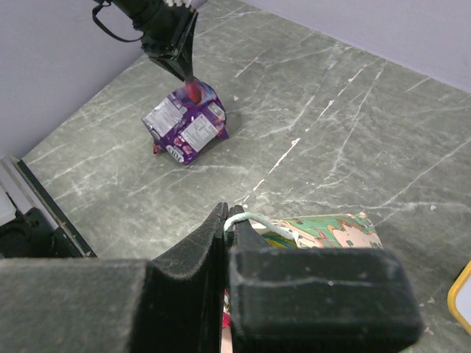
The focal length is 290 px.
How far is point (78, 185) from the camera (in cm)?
62.7
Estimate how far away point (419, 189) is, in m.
0.493
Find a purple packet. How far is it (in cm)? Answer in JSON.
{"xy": [182, 126], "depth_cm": 58.7}
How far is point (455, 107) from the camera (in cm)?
54.8
